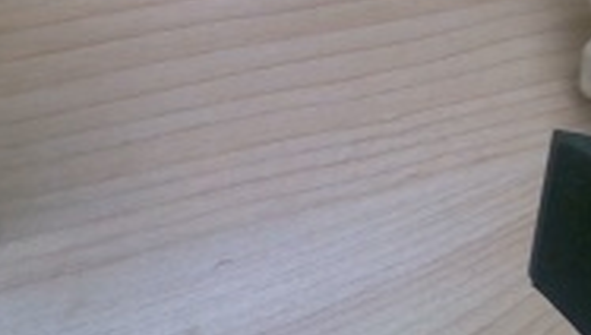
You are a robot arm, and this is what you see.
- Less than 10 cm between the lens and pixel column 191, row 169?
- No.
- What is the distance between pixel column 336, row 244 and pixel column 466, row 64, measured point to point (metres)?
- About 0.084 m.
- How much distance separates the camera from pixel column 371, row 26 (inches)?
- About 8.9 in.
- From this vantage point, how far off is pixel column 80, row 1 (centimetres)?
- About 19.5 cm.
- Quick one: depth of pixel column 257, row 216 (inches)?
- About 7.0 in.
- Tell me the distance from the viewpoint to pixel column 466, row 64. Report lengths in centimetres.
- About 23.1 cm.
